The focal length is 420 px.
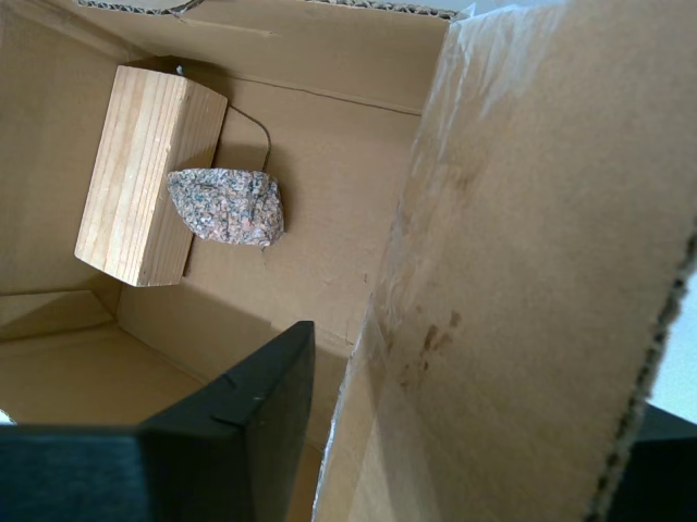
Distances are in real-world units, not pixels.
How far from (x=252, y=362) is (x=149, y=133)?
21.3cm

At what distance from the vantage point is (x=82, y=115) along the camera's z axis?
0.248 m

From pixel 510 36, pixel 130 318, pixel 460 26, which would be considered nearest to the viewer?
pixel 510 36

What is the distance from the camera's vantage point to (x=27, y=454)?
35 mm

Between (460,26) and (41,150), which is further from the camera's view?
(41,150)

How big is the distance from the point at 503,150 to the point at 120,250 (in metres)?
0.246

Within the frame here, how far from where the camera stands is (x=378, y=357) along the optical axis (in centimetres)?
10.2

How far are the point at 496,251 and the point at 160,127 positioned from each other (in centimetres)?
23.1

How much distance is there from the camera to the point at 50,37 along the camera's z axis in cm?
22.2

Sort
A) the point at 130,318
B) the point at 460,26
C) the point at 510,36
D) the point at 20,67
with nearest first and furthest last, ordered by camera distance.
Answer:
the point at 510,36 → the point at 460,26 → the point at 20,67 → the point at 130,318

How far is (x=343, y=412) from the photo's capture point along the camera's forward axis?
0.116m

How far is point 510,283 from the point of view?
6.2cm

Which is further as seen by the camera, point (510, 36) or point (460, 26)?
point (460, 26)

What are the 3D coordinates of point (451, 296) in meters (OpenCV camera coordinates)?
(0.017, 0.006, 0.076)

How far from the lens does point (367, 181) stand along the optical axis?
0.228m

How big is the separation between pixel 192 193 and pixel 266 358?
0.577 feet

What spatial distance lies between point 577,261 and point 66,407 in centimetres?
25.1

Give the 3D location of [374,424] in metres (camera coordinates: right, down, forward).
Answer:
(0.004, 0.037, 0.096)

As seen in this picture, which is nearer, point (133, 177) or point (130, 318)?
point (133, 177)

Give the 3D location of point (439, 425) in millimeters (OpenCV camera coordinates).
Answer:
(14, 27, 71)

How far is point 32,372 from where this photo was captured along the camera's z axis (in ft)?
0.763

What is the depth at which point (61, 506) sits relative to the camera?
0.122 feet

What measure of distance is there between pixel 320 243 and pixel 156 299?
136 millimetres
